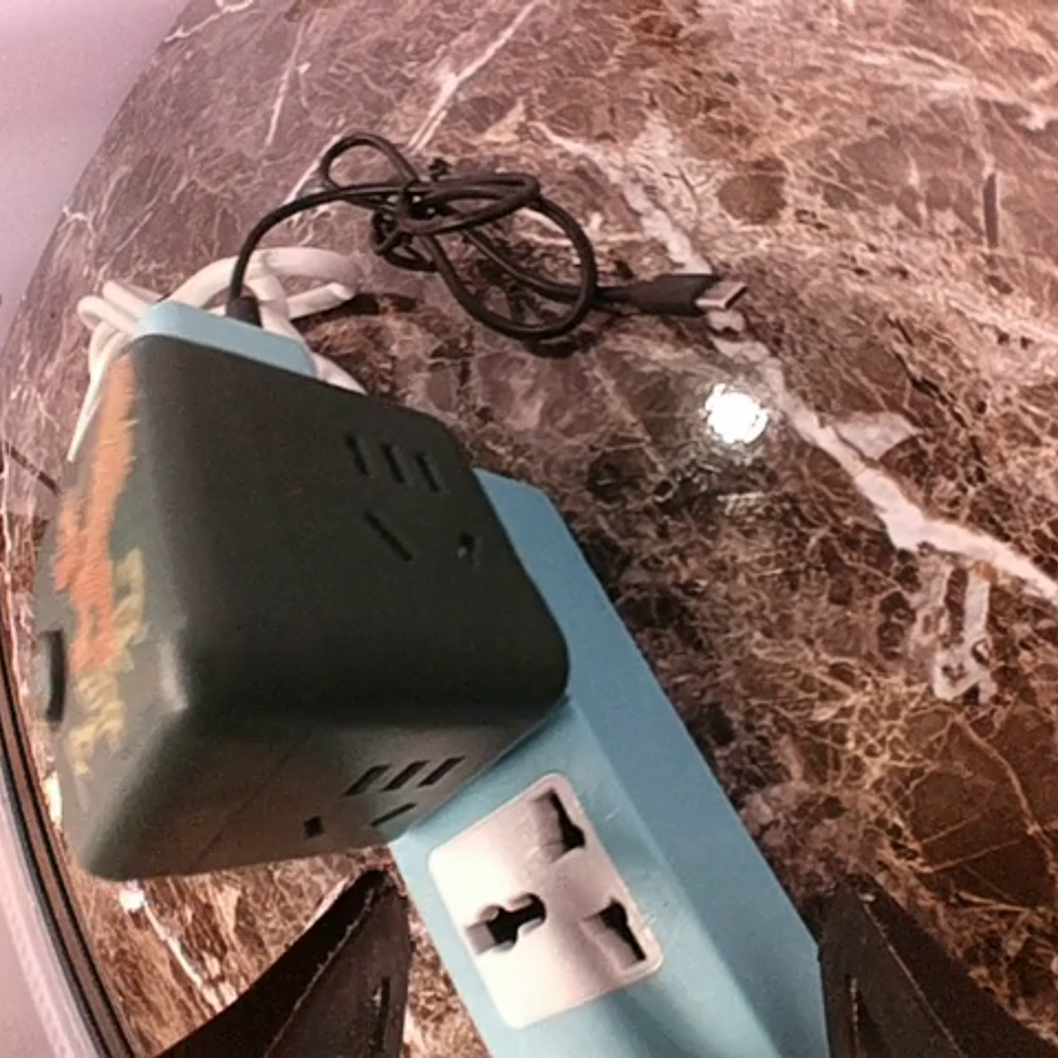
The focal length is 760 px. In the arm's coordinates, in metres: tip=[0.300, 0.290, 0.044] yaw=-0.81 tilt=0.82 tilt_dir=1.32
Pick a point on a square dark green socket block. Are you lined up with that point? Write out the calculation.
Square dark green socket block: pixel (336, 640)
Spot straight below the gripper: (638, 905)
Error right in the image ~ -0.009 m
Error up in the image ~ 0.035 m
Image right, in the arm's axes = (cos(yaw), sin(yaw)) = (cos(-0.81), sin(-0.81)) = (0.689, -0.724)
Image up, in the arm's axes = (-sin(yaw), cos(yaw)) = (0.724, 0.689)
Move = error right * image right + error up * image up = -0.009 * (0.689, -0.724) + 0.035 * (0.724, 0.689) = (0.019, 0.031) m
New position = tip + move = (0.300, 0.290) + (0.019, 0.031) = (0.319, 0.321) m
Length of the move = sqrt(0.019**2 + 0.031**2) = 0.036 m
Lined up (within 0.02 m)? 0.036 >= 0.02, so no
